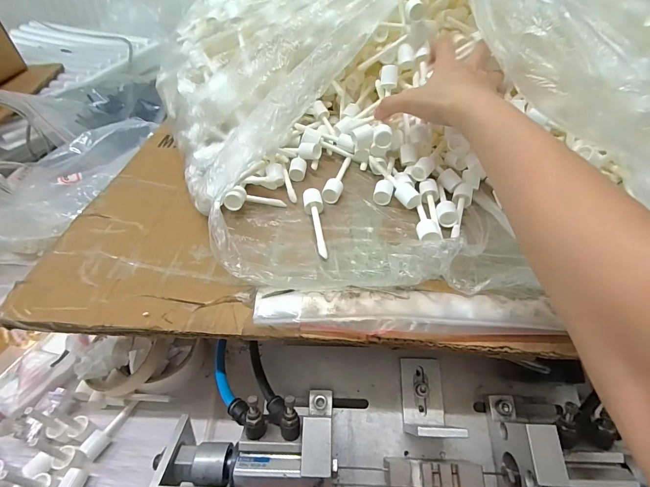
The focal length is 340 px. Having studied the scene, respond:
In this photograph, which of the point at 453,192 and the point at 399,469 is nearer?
the point at 399,469

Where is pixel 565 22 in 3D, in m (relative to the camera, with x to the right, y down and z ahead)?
(0.205, -0.188, 0.292)

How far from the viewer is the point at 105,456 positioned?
1.079 ft

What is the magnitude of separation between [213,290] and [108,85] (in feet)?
2.229

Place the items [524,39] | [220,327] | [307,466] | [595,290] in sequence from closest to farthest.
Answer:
1. [595,290]
2. [307,466]
3. [220,327]
4. [524,39]

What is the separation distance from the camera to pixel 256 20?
1.246 ft

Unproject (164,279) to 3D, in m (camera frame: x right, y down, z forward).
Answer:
(-0.138, 0.031, 0.294)

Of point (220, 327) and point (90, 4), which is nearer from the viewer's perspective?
point (220, 327)

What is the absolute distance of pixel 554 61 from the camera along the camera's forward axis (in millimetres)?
279

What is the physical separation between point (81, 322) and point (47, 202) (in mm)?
321

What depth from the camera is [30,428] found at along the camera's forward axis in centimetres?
32.8

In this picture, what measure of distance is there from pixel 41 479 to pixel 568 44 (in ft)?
1.953

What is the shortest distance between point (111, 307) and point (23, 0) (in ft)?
4.212

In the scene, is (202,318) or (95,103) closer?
(202,318)

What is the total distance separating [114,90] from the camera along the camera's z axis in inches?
28.43

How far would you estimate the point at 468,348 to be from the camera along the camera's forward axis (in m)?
0.243

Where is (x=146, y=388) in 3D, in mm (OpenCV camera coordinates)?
(-182, 149, 349)

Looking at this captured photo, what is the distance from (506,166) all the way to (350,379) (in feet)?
0.733

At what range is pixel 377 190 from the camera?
348 mm

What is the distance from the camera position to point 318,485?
231 millimetres

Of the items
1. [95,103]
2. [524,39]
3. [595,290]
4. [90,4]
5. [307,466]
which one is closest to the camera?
[595,290]

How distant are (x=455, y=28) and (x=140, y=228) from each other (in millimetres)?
416

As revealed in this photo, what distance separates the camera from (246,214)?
345 mm
